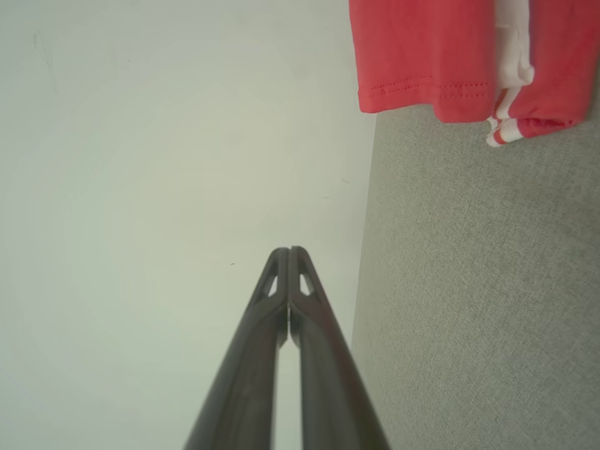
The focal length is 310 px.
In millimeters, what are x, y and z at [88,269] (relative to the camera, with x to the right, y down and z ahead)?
(-430, 89, 616)

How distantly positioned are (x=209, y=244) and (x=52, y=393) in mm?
567

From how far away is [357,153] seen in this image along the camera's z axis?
585 millimetres

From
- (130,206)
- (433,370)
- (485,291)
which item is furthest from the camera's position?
(130,206)

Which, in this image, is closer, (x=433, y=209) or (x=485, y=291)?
(x=485, y=291)

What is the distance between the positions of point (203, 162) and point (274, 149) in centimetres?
13.3

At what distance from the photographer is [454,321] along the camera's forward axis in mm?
211

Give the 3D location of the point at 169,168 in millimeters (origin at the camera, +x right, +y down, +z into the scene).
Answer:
(-241, -104, 578)

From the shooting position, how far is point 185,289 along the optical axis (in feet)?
2.159

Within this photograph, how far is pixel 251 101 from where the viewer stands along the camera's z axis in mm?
550

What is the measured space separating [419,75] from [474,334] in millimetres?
161

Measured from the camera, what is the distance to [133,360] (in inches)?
26.94

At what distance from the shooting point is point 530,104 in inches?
5.75

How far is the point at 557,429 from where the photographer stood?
133 mm

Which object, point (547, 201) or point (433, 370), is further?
point (433, 370)

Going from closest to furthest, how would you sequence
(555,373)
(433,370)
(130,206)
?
1. (555,373)
2. (433,370)
3. (130,206)

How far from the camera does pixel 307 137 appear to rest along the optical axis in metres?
0.573

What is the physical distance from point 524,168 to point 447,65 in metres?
0.066

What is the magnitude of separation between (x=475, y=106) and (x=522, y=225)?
0.214 ft

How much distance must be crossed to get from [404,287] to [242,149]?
402 mm

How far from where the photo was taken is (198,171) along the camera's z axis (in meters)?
0.585

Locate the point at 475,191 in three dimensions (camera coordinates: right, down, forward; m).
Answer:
(0.110, -0.021, 0.195)
